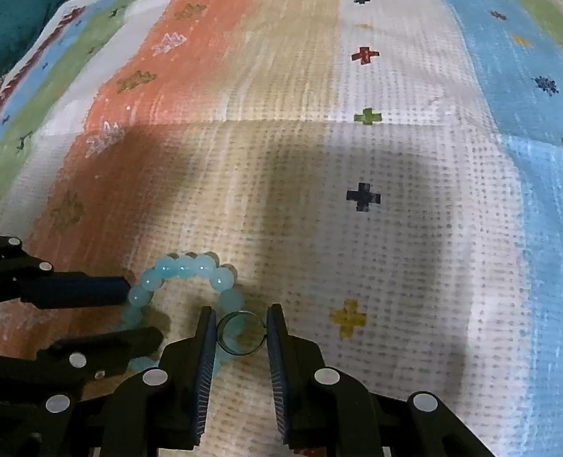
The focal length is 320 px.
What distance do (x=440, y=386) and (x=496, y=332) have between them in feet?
0.113

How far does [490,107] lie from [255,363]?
7.93 inches

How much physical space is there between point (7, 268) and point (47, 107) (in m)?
0.273

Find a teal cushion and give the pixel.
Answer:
(2, 24)

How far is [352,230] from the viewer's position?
147mm

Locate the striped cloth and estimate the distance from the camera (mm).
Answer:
(403,134), 164 mm

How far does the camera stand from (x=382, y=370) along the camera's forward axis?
4.66 inches

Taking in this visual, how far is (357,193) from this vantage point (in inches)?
6.09

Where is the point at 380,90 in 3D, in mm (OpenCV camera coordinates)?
(64, -86, 183)

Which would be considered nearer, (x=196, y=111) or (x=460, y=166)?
(x=460, y=166)

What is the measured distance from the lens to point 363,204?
15.2cm

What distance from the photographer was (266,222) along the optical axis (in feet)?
0.519

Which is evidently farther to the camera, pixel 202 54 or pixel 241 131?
pixel 202 54

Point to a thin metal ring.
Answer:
(240, 333)

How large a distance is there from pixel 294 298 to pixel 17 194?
0.867ft

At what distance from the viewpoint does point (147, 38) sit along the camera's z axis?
0.286m

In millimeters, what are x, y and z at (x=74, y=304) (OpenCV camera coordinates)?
(-100, 37, 130)

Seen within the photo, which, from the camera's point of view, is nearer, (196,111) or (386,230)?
(386,230)

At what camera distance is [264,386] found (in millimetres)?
124

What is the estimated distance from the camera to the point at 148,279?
0.156 meters
